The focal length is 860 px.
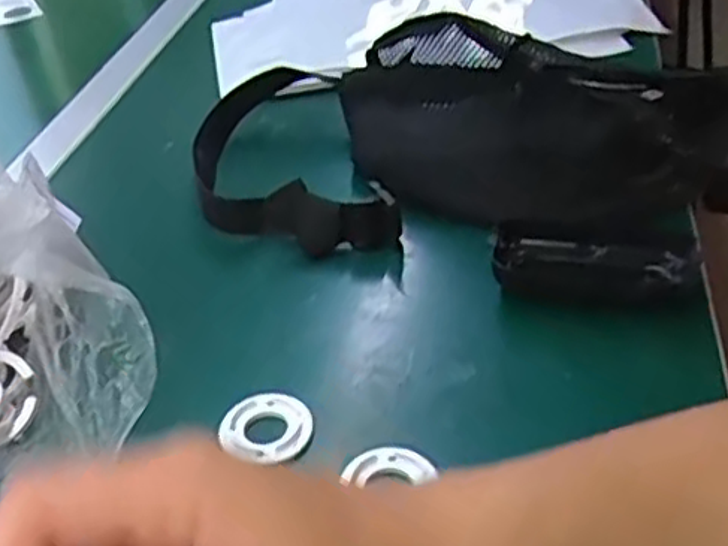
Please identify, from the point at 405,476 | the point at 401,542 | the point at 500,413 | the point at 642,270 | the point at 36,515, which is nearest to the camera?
the point at 36,515

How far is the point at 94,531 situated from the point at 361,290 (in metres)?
0.327

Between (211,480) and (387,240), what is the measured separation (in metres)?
0.339

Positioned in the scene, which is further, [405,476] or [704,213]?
[704,213]

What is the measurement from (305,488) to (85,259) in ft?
0.758

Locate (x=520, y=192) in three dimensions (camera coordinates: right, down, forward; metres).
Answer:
(0.096, -0.049, 0.524)

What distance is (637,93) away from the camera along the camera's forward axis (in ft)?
1.790

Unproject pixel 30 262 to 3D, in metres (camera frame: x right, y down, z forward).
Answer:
(-0.153, -0.005, 0.396)

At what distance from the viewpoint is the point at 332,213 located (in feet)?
1.791

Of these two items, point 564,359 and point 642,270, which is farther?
point 642,270

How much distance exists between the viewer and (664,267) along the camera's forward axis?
498 millimetres

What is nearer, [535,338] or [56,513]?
[56,513]

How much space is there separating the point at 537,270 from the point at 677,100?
163 mm

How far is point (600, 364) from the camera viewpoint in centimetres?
44.3

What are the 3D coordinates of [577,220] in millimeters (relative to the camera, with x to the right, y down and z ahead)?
(129, -31, 518)

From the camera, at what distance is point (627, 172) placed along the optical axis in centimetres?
54.9

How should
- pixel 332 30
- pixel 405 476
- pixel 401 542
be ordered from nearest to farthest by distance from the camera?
pixel 401 542, pixel 405 476, pixel 332 30

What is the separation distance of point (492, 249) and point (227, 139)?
9.84 inches

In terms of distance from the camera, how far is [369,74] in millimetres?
650

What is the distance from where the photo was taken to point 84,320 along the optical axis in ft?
1.427

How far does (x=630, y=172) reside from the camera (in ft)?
1.801

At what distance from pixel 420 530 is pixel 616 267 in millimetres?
301

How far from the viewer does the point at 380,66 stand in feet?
2.155
